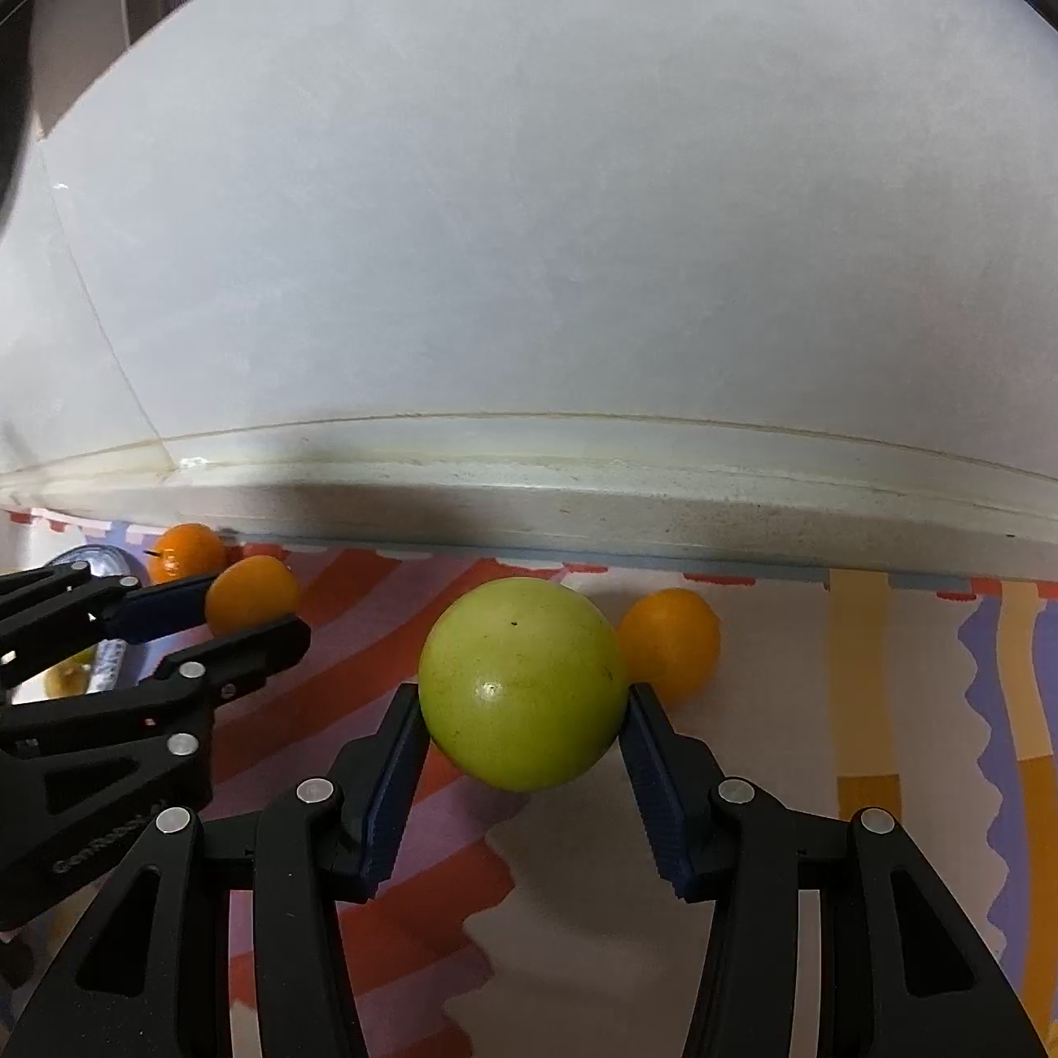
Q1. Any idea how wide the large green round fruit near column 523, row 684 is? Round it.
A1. 5 cm.

